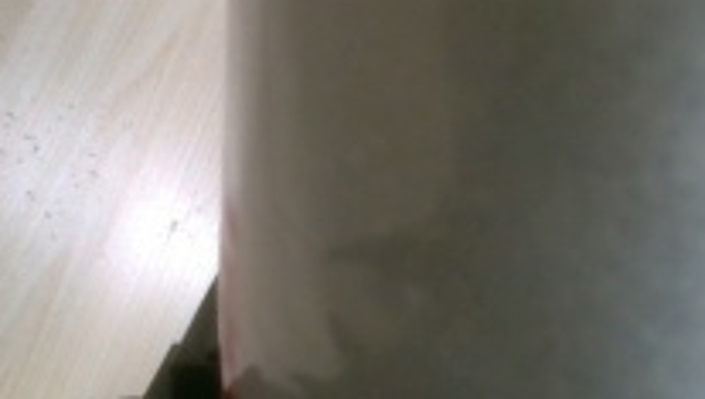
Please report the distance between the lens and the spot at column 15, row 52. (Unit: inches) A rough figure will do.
8 in

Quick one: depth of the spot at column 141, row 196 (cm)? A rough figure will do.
29 cm

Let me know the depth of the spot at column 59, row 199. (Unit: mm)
244 mm

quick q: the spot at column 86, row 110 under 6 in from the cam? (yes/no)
no

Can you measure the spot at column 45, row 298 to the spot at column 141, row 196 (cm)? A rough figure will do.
6 cm

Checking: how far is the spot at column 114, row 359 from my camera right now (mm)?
312 mm

